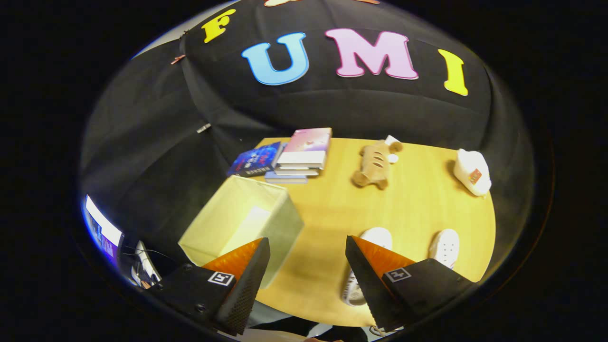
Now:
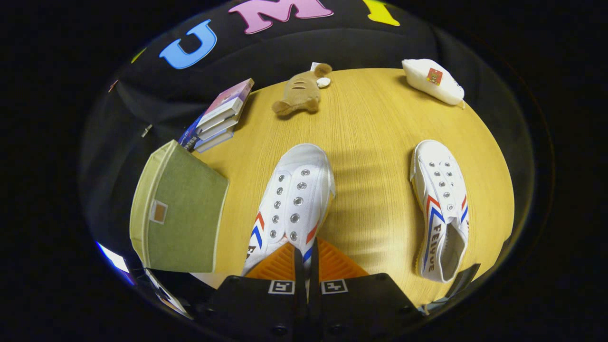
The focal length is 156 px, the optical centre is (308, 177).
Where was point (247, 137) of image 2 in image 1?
[322, 189]
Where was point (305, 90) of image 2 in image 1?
[382, 169]
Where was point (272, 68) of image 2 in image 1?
[349, 122]
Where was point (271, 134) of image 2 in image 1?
[345, 196]
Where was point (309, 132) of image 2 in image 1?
[376, 205]
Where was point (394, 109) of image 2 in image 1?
[436, 197]
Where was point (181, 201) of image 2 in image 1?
[275, 239]
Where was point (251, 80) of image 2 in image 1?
[330, 131]
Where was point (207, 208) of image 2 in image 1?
[286, 244]
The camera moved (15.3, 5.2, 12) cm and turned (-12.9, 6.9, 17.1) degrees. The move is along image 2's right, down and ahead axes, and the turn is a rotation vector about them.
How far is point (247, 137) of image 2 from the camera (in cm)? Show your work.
In image 1: (322, 189)
Lens distortion: too large to triangulate
Estimated depth: about 40.9 cm
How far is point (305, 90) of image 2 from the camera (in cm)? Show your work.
In image 1: (382, 169)
Lens distortion: too large to triangulate
Estimated depth: about 33.2 cm
